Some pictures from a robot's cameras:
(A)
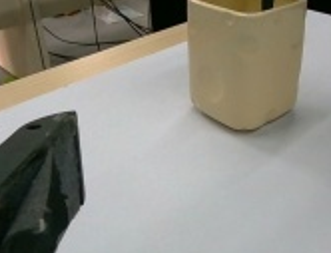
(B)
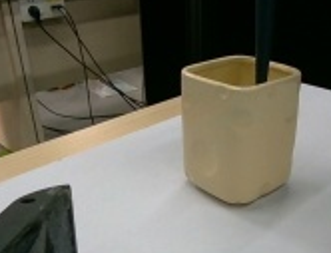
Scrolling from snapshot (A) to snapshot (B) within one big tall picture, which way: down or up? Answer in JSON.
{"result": "up"}
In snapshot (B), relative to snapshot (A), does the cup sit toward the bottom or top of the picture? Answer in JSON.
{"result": "bottom"}
